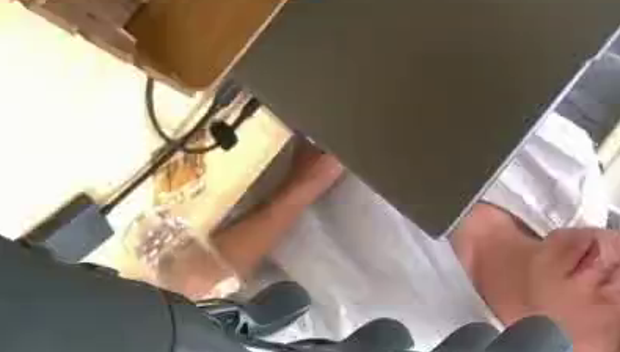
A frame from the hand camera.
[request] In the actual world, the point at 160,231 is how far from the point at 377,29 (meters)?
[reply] 0.267
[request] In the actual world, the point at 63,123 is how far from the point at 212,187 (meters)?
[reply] 0.200
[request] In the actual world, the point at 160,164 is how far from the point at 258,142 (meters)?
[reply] 0.120
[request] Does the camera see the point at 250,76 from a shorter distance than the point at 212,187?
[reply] Yes.
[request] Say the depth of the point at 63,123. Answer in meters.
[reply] 0.468
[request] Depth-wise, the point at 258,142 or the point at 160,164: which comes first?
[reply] point at 160,164
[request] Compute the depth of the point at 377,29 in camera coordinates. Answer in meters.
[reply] 0.442
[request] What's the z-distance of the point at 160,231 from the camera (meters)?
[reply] 0.592
